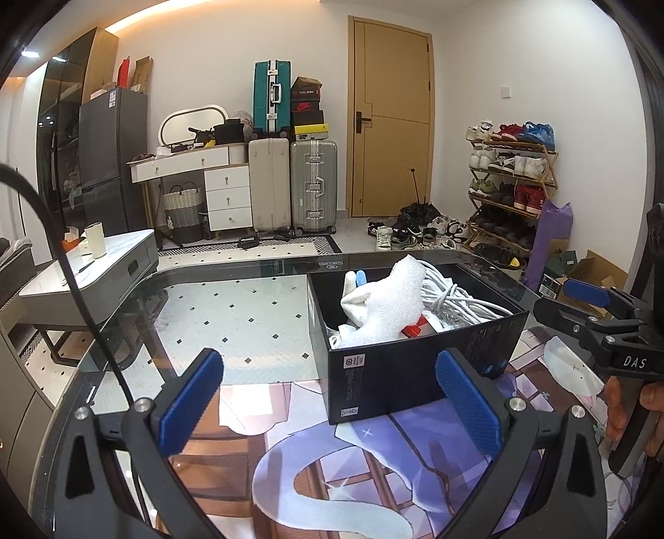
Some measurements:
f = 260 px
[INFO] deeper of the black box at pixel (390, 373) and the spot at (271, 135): the spot at (271, 135)
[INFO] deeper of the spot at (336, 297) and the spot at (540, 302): the spot at (336, 297)
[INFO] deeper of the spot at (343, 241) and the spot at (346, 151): the spot at (346, 151)
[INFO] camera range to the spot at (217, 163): 5.2 ft
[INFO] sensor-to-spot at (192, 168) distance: 5.0 ft
